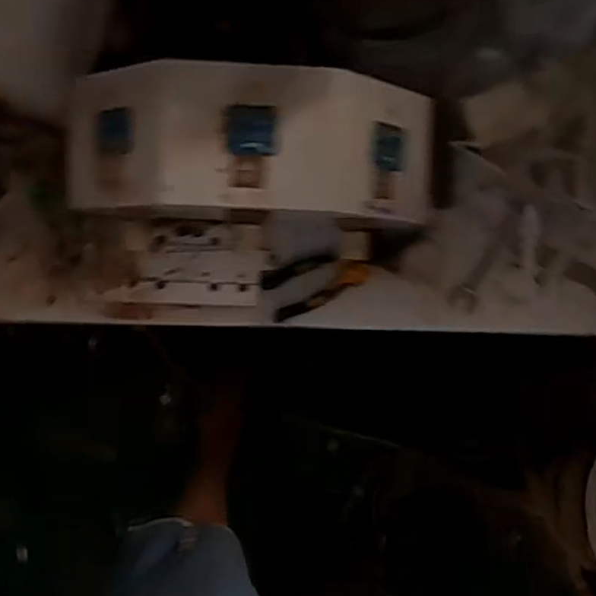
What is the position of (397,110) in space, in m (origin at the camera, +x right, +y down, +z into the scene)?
(0.093, -0.174, 0.584)

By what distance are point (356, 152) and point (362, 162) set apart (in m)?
0.011

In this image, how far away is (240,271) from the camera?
66.9 cm

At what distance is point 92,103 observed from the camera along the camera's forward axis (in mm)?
567

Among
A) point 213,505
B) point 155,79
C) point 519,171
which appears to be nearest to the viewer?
point 155,79

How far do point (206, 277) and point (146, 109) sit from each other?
0.198 meters

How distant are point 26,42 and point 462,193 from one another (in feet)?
1.502

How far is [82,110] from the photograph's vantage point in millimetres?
571

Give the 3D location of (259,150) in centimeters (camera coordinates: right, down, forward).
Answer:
(-3.4, -12.8, 53.7)

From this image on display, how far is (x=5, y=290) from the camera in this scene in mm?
664

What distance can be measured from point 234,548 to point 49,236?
456 millimetres

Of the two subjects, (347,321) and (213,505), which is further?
(213,505)

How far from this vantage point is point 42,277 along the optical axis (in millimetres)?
658

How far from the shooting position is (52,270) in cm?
66.5

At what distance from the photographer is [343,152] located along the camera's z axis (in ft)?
1.822

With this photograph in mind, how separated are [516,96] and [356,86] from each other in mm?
227

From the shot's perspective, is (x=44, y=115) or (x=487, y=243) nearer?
(x=44, y=115)

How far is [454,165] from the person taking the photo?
0.690m

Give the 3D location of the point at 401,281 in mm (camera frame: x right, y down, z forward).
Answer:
(113, -17, 675)

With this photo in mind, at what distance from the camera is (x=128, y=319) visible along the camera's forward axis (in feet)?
2.207

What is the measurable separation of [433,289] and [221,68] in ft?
1.074

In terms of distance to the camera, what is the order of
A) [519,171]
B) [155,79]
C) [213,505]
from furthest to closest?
[213,505]
[519,171]
[155,79]

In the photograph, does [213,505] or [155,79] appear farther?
[213,505]
